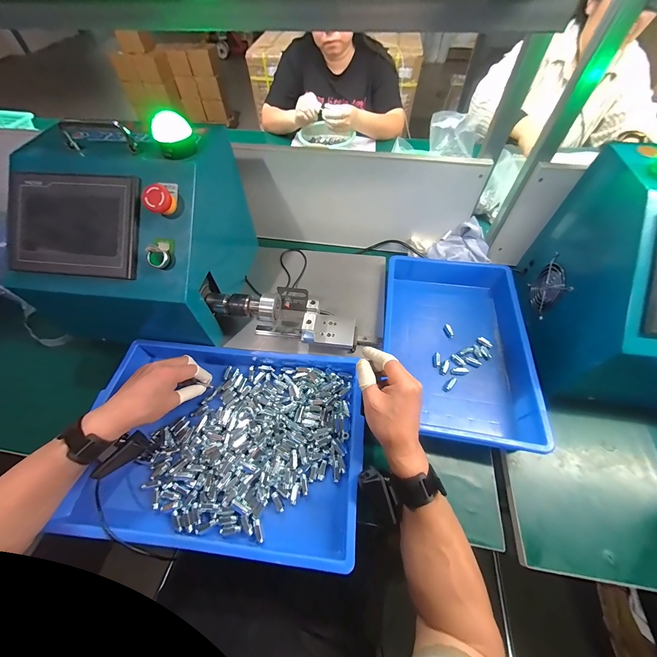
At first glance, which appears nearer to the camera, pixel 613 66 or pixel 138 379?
pixel 138 379

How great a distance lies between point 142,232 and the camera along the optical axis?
0.41m

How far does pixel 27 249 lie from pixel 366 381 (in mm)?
547

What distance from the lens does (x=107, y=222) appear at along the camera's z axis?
1.334ft

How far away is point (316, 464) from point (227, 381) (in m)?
0.21

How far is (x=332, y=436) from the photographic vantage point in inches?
17.66

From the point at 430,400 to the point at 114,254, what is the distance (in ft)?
1.80

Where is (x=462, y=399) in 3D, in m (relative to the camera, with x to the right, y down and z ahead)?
(0.235, 0.125, 0.494)

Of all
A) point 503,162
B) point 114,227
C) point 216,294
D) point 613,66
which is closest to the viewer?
point 114,227

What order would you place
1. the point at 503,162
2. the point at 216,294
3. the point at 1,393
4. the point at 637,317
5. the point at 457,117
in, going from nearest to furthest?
the point at 637,317
the point at 216,294
the point at 1,393
the point at 503,162
the point at 457,117

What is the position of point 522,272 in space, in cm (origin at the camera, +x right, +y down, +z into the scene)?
(40.9, -11.9, 59.5)

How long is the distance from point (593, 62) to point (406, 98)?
1717 millimetres

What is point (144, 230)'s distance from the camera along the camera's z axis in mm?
412

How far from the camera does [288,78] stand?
3.333ft

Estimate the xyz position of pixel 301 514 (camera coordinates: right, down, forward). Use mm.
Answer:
(-38, 265, 401)

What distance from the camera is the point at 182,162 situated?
0.41m

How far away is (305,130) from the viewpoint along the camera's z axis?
998 millimetres

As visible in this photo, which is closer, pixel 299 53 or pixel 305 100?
pixel 305 100

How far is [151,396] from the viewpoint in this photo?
0.39 meters

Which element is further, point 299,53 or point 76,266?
point 299,53

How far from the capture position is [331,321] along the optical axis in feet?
1.70

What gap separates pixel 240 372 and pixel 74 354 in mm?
401

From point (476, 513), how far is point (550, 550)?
0.09m
